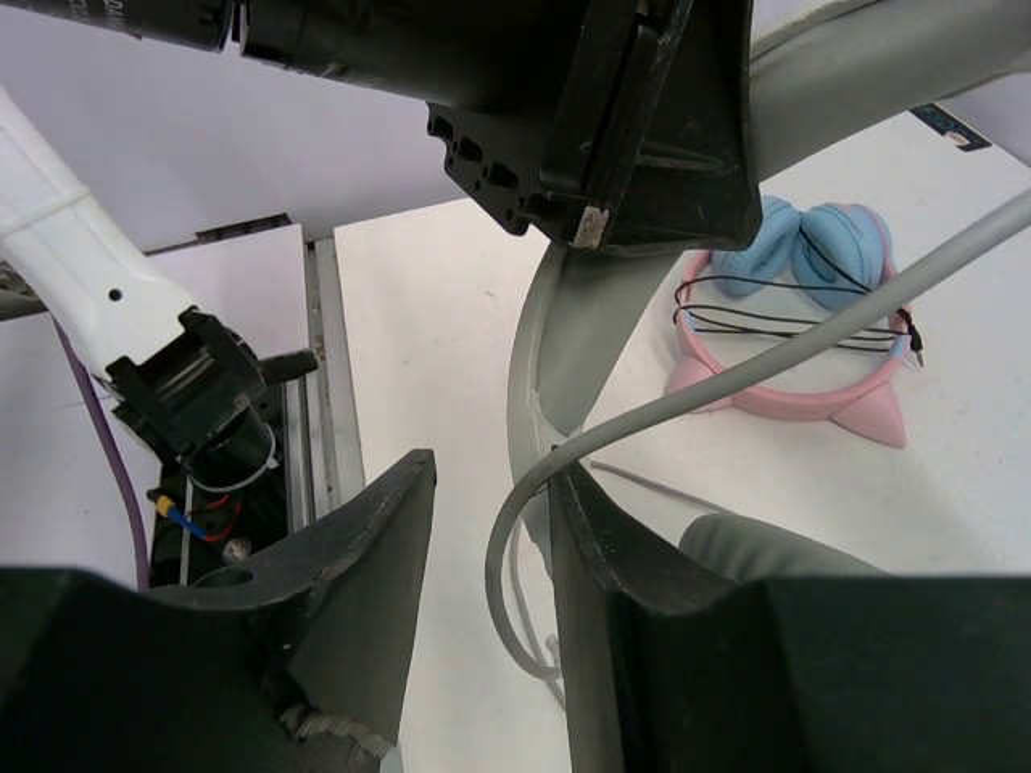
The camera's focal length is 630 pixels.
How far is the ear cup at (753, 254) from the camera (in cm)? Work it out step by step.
Actual size ~ 8.4 cm
Endpoints: (722, 288), (796, 209)
Apparent size = sqrt((796 - 722)**2 + (288 - 209)**2) = 108 px
Depth = focal length * actual size / apparent size = 630 * 8.4 / 108 = 49.0 cm
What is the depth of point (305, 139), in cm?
62.0
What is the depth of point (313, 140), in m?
0.62
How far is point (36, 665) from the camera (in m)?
0.03
